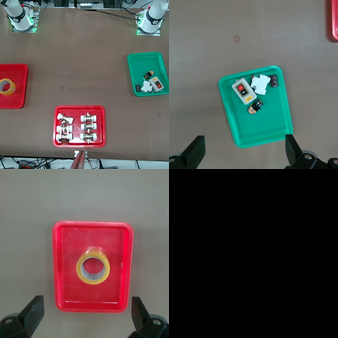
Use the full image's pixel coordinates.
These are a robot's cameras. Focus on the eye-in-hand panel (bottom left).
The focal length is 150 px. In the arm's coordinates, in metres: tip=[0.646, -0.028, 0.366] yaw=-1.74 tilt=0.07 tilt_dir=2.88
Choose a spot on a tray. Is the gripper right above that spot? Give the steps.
Tray: at (126, 268)
Spot straight below the gripper: (95, 243)
Error right in the image: about 0.109 m
Error up in the image: about -0.089 m
Image right, in the arm's axes = (cos(yaw), sin(yaw)) = (cos(-1.74), sin(-1.74)) = (-0.168, -0.986)
Image up, in the arm's axes = (-sin(yaw), cos(yaw)) = (0.986, -0.168)
Move = error right * image right + error up * image up = 0.109 * (-0.168, -0.986) + (-0.089) * (0.986, -0.168) = (-0.106, -0.093) m
Goal = tip + move = (0.646, -0.028) + (-0.106, -0.093) = (0.540, -0.121) m
Length of the move = sqrt((-0.106)^2 + (-0.093)^2) = 0.141 m
Lined up (within 0.02 m)? 0.141 >= 0.02, so no
